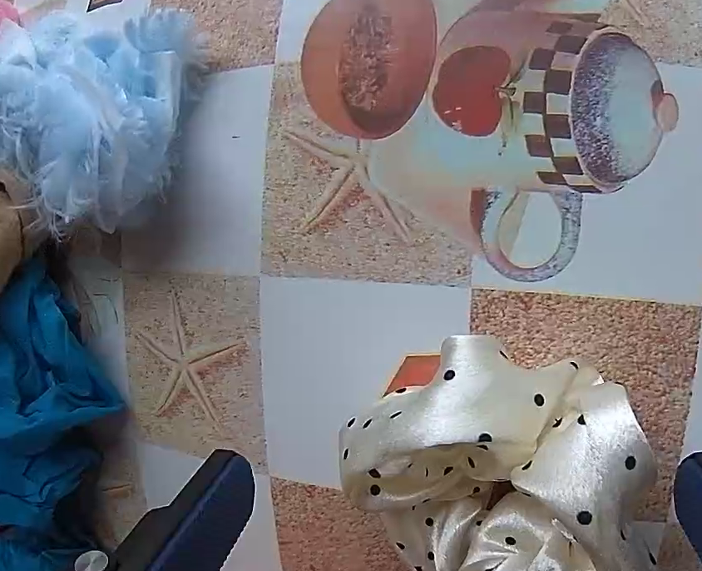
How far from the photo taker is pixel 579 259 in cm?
20.3

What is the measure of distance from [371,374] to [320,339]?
0.031 metres

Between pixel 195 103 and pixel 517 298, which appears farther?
pixel 195 103

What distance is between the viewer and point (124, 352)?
313 millimetres

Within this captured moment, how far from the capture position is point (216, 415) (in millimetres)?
286

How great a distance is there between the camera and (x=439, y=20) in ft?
0.719

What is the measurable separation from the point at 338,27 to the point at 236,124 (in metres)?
0.074

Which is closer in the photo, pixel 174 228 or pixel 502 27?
pixel 502 27

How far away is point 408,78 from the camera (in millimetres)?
227

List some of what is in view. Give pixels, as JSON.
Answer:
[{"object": "cream polka-dot scrunchie", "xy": [506, 487]}]

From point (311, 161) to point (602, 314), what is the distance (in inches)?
6.10

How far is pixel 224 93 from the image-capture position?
0.267 metres

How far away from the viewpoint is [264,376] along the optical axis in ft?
0.886

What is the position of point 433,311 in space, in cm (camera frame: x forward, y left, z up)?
(23.1, -3.7, -1.2)

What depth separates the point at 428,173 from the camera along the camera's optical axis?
22.7 cm

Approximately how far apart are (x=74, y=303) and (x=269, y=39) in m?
0.220

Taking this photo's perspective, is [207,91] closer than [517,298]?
No

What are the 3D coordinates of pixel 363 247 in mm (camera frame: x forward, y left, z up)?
(242, -6, 18)
